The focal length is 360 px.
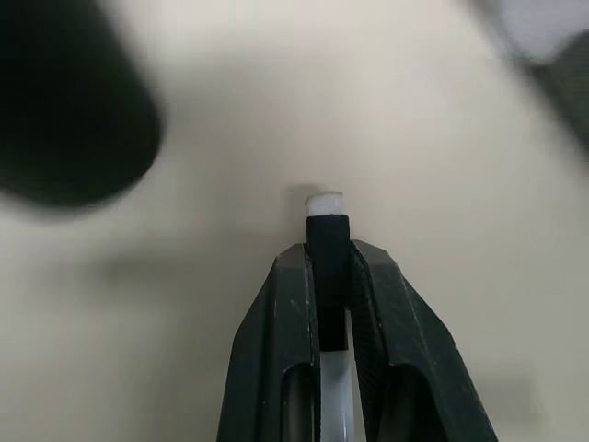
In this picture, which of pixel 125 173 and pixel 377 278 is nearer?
pixel 377 278

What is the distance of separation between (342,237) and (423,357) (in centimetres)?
3.7

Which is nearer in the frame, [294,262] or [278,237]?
[294,262]

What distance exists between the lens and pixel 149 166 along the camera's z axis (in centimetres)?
12.1

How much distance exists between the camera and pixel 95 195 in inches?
4.58

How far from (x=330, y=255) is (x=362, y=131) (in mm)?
52

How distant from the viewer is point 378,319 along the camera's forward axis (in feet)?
0.216

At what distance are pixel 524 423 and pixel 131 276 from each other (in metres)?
0.113

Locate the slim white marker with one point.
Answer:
(324,204)

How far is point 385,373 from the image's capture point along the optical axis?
60 millimetres

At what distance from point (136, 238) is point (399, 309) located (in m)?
0.082

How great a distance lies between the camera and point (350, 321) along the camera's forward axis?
91 millimetres

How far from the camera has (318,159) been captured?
119 mm

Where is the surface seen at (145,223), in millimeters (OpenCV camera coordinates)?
(-46, 0, 113)

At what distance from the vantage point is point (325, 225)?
92 millimetres

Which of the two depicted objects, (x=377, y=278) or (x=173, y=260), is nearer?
(x=377, y=278)

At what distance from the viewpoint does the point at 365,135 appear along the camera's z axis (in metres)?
0.121

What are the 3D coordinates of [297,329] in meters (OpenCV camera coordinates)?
(0.001, 0.019, 0.064)
